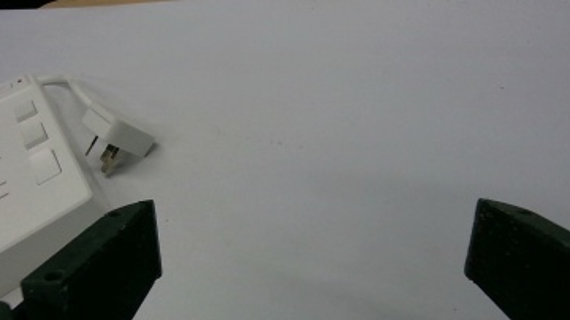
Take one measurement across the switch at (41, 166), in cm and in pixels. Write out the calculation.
Real span ≈ 1.4 cm
Opposite edges: (33, 170), (56, 160)
Apparent span = √((56 − 33)² + (170 − 160)²) = 25 px
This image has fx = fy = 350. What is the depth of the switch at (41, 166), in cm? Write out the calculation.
Distance = focal length × real span / apparent span = 350 × 1.4 / 25 = 19.6 cm
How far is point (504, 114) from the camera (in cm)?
19.4
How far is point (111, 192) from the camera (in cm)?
21.2
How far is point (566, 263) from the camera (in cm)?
6.7
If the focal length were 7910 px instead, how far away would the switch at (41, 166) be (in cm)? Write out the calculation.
Distance = focal length × real span / apparent span = 7910 × 1.4 / 25 = 443.0 cm
